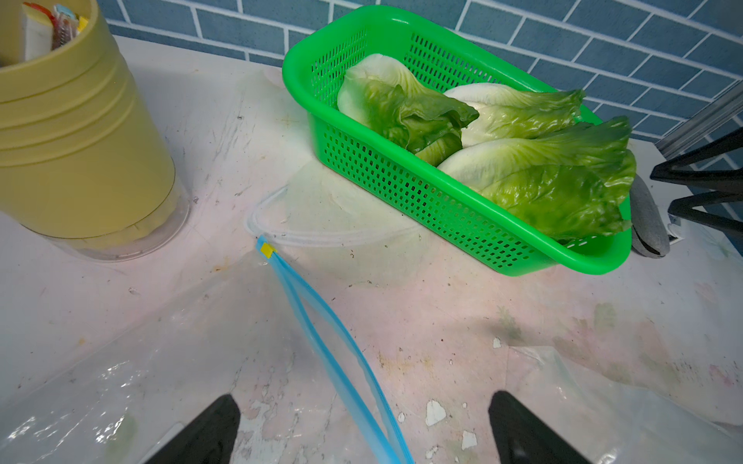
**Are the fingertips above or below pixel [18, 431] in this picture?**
above

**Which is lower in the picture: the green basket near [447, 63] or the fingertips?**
the fingertips

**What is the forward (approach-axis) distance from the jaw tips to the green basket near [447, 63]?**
~36.0 cm

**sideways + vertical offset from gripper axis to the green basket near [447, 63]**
11.5 cm right, 13.9 cm up

